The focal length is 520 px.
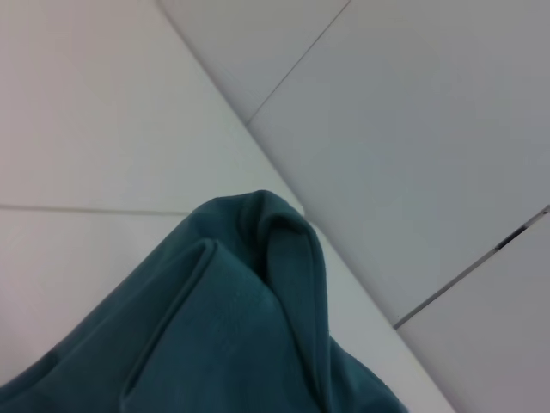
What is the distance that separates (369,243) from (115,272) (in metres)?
0.410

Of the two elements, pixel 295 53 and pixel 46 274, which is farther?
pixel 295 53

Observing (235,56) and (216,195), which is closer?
(216,195)

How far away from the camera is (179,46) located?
900 mm

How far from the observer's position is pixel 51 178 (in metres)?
0.439

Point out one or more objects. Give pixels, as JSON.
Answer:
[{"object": "blue shirt", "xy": [233, 327]}]

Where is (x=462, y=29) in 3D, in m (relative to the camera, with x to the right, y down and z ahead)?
(0.244, -0.228, 0.667)

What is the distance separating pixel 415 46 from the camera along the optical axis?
27.54 inches

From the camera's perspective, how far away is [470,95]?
25.97 inches

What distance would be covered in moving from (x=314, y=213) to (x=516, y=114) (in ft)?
0.969

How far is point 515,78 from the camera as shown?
2.074ft

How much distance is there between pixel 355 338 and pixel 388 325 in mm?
99

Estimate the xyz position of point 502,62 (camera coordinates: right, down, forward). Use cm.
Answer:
(28.2, -17.9, 64.1)

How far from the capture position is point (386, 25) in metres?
0.722

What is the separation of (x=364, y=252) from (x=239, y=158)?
219 millimetres

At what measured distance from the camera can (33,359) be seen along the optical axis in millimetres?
314

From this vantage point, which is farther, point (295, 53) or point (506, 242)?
point (295, 53)

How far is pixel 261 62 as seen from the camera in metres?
0.834
